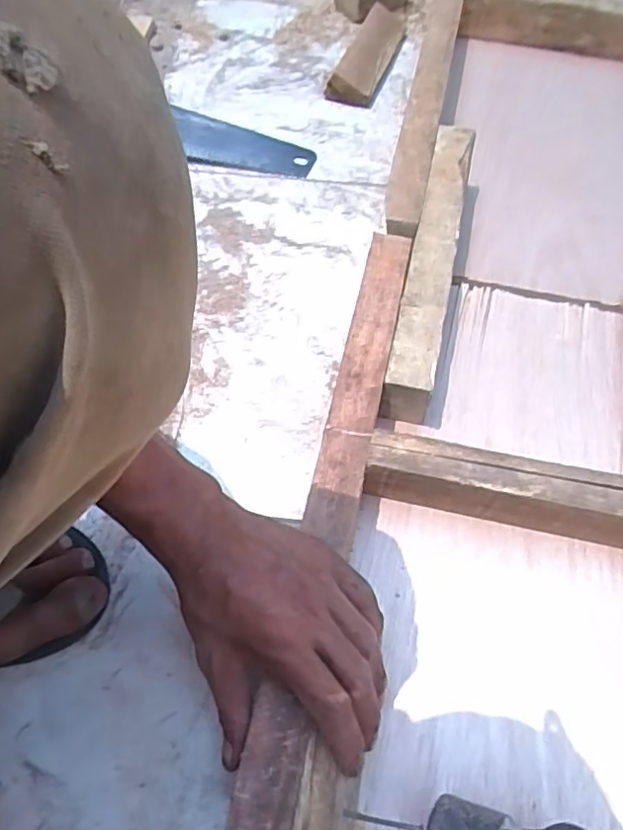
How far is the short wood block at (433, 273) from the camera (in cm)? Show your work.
Endpoints: (459, 127), (401, 422)
Real span ≈ 27.0 cm
Span in pixels = sqrt((459 - 401)^2 + (422 - 127)^2) = 301 px
Focal length ≈ 580 px
Depth = focal length * real span / span in pixels = 580 * 27.0 / 301 = 52.0 cm
